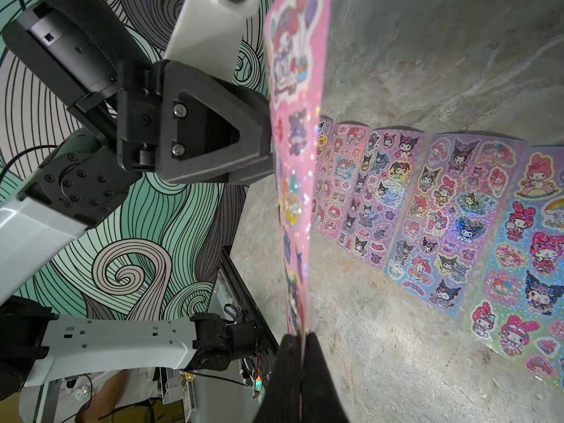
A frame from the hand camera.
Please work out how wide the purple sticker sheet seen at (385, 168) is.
about 0.076m

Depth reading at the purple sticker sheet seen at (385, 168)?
about 0.311m

